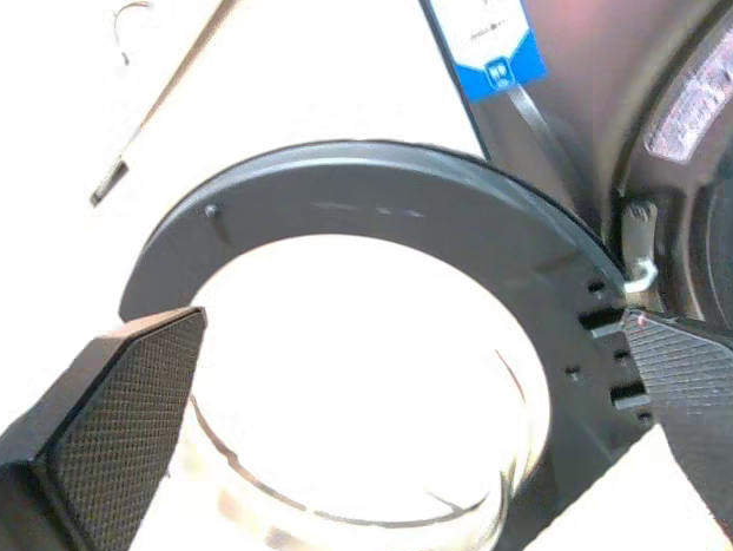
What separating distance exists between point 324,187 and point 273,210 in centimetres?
3.6

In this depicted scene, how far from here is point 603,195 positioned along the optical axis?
298 mm

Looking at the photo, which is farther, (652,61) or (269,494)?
(269,494)

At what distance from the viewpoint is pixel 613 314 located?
0.938 ft

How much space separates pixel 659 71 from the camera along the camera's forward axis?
23.8 centimetres

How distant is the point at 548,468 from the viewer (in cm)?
34.4

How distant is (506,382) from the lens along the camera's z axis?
29.9cm

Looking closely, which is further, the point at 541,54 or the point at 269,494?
the point at 269,494

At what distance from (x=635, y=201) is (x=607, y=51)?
0.09 meters

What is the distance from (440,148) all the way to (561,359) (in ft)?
0.52

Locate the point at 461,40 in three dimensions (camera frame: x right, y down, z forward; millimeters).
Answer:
(59, -146, 287)

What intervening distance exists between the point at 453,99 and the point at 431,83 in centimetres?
1.8

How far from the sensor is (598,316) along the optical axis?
0.29 meters

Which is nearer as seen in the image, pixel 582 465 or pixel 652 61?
pixel 652 61

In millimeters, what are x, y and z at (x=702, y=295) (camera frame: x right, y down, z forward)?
(220, 13, 301)

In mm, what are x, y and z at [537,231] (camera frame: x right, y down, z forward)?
(100, -26, 272)

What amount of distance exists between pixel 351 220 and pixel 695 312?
239 mm

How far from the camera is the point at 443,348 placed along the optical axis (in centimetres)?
28.9

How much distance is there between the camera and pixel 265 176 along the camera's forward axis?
275 millimetres

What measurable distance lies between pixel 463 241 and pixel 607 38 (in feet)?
0.43

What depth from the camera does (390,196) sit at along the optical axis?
272mm
